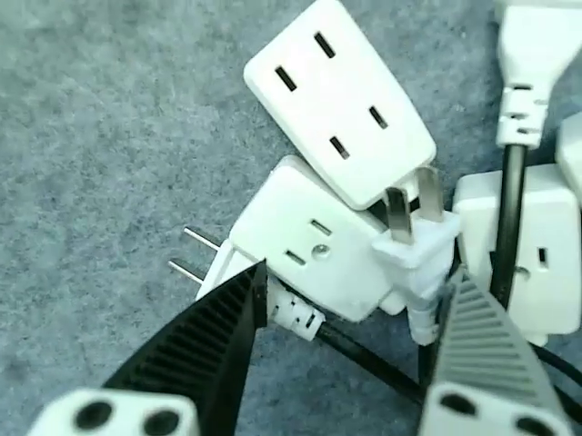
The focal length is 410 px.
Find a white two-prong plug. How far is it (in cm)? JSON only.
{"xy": [415, 250], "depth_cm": 10.4}
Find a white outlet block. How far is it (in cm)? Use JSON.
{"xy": [320, 79], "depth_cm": 10.5}
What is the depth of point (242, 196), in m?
0.13
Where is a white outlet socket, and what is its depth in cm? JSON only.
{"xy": [314, 241], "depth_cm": 11.8}
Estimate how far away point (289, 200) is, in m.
0.12
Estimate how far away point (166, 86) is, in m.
0.12
